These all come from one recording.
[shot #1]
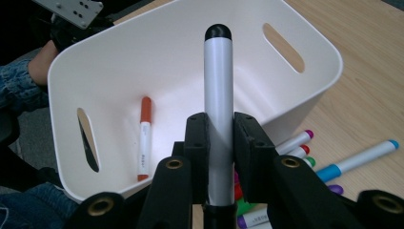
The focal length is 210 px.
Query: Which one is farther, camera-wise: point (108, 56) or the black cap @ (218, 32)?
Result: Point (108, 56).
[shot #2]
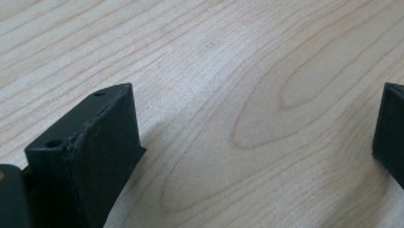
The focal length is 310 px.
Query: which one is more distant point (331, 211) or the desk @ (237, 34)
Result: Farther: the desk @ (237, 34)
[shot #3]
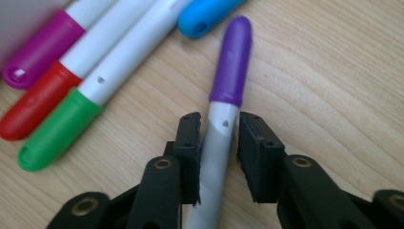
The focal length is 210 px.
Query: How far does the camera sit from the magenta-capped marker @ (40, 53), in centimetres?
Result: The magenta-capped marker @ (40, 53) sits about 10.2 centimetres away.
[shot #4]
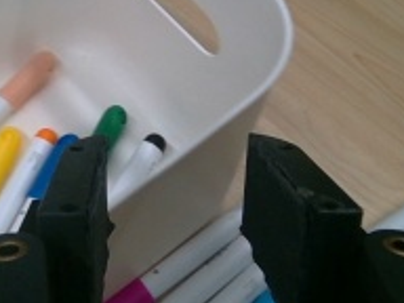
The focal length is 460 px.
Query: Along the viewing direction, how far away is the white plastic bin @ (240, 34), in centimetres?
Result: Roughly 18.7 centimetres.
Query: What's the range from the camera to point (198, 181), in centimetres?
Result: Roughly 17.0 centimetres.
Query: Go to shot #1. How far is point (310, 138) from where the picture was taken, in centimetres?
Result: The camera is 28.5 centimetres from point (310, 138).
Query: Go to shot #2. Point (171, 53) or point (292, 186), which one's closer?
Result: The closer one is point (292, 186).
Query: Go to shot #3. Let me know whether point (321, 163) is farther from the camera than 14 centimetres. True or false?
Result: False
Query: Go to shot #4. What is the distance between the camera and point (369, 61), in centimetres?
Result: Depth: 33.6 centimetres.
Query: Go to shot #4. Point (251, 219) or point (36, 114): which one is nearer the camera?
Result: Point (251, 219) is closer.
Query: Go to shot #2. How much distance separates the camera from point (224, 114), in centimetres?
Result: That's 11.1 centimetres.
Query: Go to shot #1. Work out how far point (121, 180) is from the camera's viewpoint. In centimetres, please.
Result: Point (121, 180) sits about 25.4 centimetres away.
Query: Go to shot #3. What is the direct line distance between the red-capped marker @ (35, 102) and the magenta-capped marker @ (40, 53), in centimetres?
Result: Straight line: 2.5 centimetres.
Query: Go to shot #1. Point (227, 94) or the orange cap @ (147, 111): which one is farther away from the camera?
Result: That would be the orange cap @ (147, 111).
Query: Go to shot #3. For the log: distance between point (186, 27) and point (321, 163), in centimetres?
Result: It's about 10.3 centimetres.
